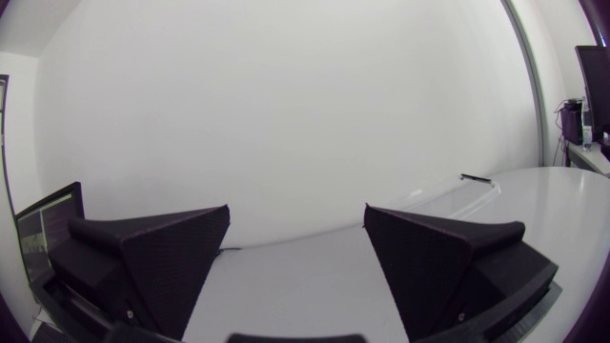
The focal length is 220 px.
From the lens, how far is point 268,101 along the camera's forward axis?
2.424 ft

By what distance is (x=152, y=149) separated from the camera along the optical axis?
0.77 metres

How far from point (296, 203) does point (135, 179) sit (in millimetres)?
739

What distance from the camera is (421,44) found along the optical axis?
0.69 metres

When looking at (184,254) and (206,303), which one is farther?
(206,303)

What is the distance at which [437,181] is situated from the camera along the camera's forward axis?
0.74 metres

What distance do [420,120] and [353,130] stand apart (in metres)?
0.28

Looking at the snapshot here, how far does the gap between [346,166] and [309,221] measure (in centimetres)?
24.5

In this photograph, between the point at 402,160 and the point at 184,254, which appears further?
the point at 402,160

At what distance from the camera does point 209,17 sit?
709mm

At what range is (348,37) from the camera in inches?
27.73

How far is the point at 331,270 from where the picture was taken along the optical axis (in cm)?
53.6

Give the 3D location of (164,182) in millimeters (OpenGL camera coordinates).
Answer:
(-552, -114, -783)

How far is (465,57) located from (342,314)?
1.09 m

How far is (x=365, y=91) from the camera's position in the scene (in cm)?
72.5

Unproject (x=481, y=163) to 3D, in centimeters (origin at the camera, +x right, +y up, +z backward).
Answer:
(86.3, -3.7, -72.9)

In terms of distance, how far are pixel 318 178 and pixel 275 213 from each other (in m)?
0.21

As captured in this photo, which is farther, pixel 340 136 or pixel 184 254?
pixel 340 136

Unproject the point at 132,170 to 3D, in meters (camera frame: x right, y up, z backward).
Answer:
(-0.754, -0.068, -0.785)

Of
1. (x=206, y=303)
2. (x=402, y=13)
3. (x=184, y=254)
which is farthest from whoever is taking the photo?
(x=402, y=13)

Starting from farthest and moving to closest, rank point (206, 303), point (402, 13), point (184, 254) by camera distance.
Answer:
point (402, 13)
point (206, 303)
point (184, 254)

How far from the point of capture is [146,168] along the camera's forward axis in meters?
0.78

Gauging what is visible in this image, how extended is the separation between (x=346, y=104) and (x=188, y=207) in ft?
2.40
